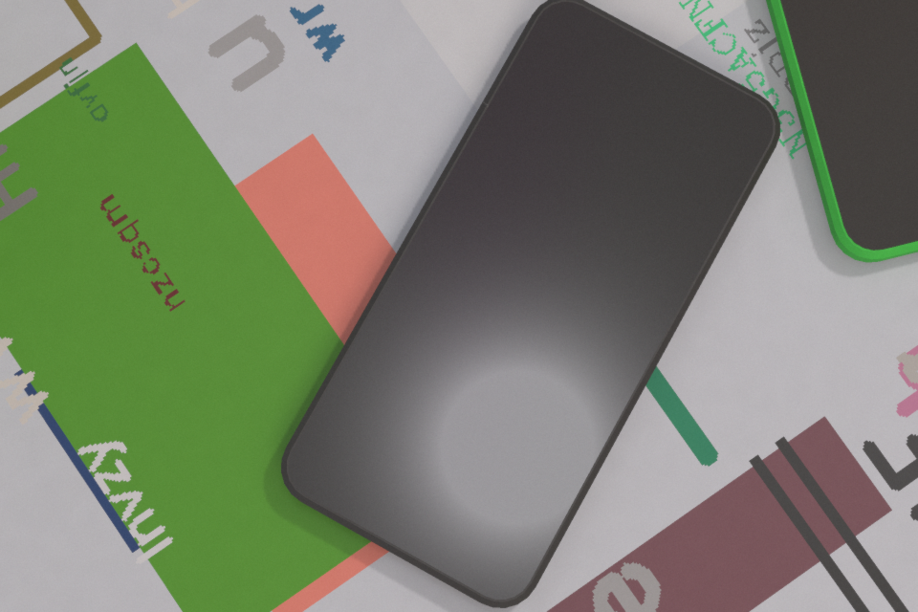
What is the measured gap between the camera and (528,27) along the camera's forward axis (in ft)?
1.571

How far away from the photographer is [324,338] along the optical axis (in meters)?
0.476

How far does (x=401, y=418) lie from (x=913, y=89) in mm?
152

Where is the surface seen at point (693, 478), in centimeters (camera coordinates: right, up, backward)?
(5.8, -4.3, -47.1)

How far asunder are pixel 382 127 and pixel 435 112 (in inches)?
0.55

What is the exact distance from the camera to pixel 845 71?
1.563ft

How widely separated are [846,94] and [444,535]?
148 millimetres

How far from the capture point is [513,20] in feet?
1.597

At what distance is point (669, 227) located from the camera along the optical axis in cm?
47.1

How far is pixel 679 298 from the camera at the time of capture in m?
0.469

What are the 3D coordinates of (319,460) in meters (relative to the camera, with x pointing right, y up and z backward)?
(-0.034, -0.037, -0.463)

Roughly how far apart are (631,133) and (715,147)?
0.069 feet

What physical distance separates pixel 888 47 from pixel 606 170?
3.05 inches

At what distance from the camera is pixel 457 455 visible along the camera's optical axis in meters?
0.463

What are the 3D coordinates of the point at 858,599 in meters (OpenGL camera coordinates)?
(0.098, -0.072, -0.467)

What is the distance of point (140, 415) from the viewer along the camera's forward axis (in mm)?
473

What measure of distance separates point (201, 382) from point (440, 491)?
0.066 m

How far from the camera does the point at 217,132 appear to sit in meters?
0.483
